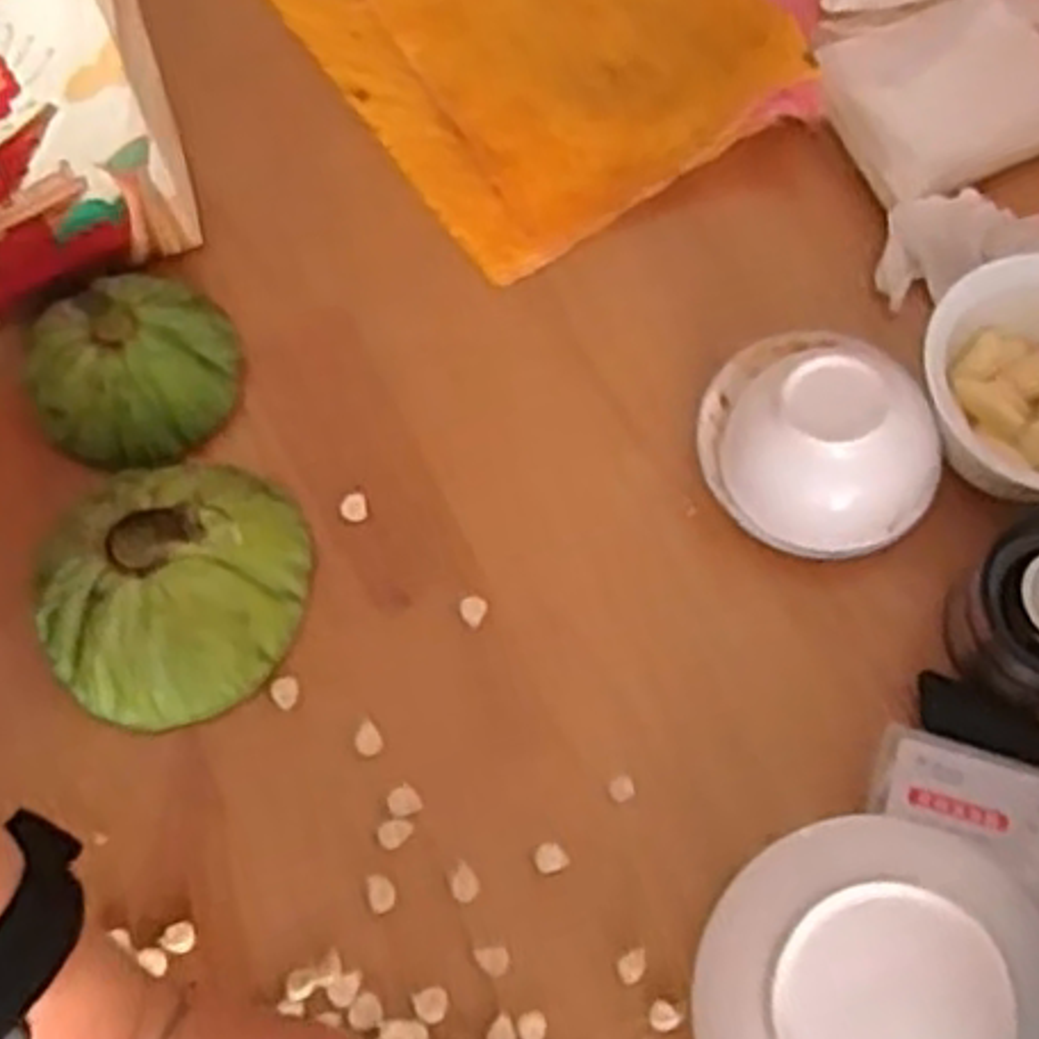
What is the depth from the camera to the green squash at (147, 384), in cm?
55.7
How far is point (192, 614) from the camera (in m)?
0.482
